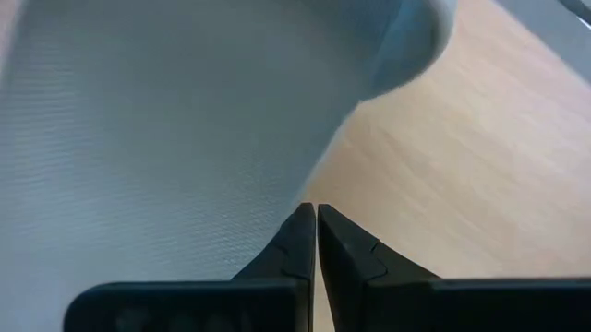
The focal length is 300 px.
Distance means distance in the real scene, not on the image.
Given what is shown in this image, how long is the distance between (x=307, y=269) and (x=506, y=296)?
0.04 m

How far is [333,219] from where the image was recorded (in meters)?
0.09

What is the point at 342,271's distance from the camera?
77 millimetres

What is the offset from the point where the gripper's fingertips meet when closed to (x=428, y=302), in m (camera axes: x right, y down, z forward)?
(0.007, 0.000, -0.069)

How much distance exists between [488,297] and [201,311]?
34 millimetres

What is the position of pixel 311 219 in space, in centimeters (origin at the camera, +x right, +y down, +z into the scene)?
(0.5, 1.6, 8.9)

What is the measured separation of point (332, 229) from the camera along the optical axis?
0.276 feet

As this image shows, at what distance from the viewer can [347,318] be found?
0.239 feet

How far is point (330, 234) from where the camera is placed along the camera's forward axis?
0.09 meters

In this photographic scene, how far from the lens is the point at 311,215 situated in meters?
0.09

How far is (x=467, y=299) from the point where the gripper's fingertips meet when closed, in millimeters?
75

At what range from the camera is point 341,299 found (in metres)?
0.08

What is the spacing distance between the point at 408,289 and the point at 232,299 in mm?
27

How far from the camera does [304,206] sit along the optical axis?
10.1 centimetres

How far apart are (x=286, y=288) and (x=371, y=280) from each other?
3.1 cm

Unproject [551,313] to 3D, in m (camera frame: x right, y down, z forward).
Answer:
(0.031, 0.018, 0.036)

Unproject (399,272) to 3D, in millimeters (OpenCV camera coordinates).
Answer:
(21, 22, 61)

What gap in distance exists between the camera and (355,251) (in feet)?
0.23

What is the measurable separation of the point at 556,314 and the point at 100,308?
0.05 metres
